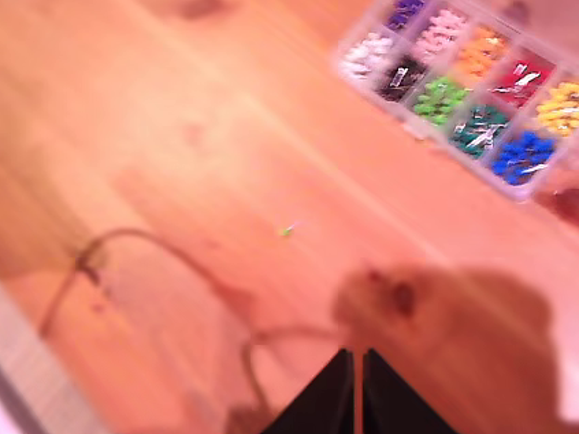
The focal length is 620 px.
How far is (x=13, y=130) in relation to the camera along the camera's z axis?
1.369ft

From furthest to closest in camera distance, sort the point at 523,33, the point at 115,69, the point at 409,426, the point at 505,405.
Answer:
the point at 115,69
the point at 523,33
the point at 505,405
the point at 409,426

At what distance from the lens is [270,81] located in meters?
0.357

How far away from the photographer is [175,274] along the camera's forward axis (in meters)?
0.341

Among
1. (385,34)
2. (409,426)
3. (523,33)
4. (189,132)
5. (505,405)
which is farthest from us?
(189,132)

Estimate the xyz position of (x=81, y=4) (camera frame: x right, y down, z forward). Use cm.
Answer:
(-13.6, -13.9, 43.0)

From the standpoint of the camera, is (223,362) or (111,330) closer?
(223,362)

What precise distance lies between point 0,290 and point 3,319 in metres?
0.018

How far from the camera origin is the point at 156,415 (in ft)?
1.051

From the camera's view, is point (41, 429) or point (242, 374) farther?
point (41, 429)

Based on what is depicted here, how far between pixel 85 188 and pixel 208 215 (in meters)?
0.086

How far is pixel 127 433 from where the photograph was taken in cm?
32.3

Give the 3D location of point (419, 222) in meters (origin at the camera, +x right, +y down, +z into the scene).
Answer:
(0.064, 0.003, 0.300)

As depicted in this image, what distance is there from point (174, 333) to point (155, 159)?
10.3 cm

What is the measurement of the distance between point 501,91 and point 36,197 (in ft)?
0.911

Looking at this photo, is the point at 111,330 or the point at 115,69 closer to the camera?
the point at 111,330

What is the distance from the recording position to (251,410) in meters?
0.303

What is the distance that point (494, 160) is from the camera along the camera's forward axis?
0.285 meters

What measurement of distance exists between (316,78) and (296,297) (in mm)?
123

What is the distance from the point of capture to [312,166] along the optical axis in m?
0.331

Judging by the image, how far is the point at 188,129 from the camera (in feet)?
1.206

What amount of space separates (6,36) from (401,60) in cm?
28.2

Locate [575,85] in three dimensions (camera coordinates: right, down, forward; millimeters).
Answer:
(133, -61, 280)
